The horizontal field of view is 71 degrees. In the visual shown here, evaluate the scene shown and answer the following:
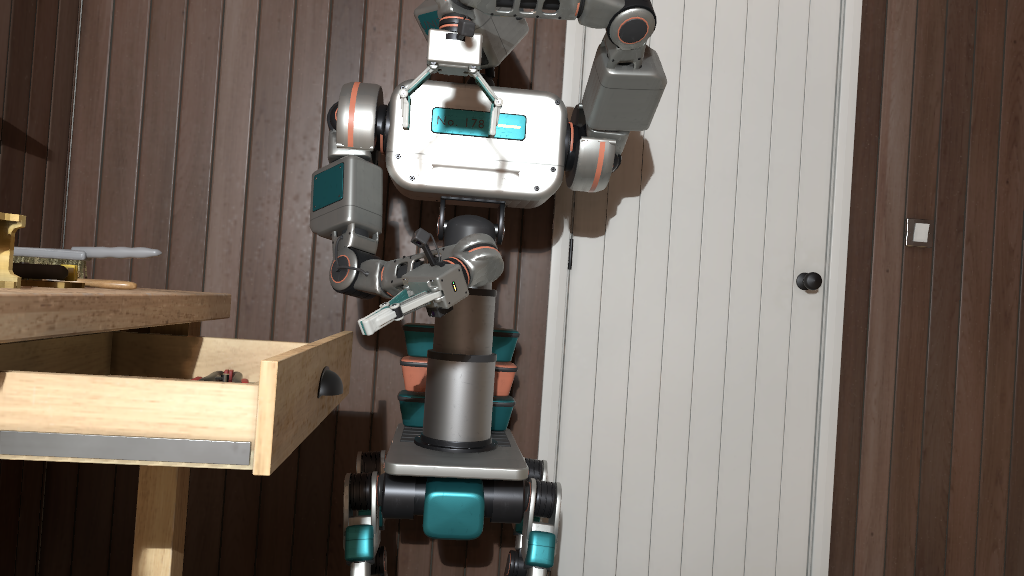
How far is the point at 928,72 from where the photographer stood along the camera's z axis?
7.305 feet

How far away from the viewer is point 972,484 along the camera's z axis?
7.305ft

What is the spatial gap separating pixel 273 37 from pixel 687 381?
5.097 feet

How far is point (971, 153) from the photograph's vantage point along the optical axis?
7.338 ft

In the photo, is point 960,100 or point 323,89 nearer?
point 323,89

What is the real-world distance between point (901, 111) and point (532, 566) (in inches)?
68.96

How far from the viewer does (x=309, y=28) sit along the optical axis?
6.735 ft

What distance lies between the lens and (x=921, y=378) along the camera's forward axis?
2.214m

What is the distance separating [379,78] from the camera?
81.47 inches

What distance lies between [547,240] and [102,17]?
138.4 centimetres

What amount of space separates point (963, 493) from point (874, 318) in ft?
2.002

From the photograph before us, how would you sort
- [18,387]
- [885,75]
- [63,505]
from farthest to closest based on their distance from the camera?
[885,75] → [63,505] → [18,387]

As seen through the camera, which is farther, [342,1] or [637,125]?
[342,1]

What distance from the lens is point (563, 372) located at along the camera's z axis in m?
2.114

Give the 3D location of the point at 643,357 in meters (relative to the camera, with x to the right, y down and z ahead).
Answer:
(0.389, 0.205, 2.135)

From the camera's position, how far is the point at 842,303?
2.178 m

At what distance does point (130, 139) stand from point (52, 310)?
140.0 cm

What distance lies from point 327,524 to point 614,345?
0.967 meters

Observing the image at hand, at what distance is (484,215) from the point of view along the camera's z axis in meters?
2.094

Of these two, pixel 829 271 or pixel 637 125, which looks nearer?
pixel 637 125

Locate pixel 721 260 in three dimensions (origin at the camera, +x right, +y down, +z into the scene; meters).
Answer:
(0.626, -0.082, 2.161)

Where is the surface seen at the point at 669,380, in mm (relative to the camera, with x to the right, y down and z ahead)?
(467, 274, 2142)

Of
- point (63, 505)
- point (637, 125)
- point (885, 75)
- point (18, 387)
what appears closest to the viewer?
point (18, 387)
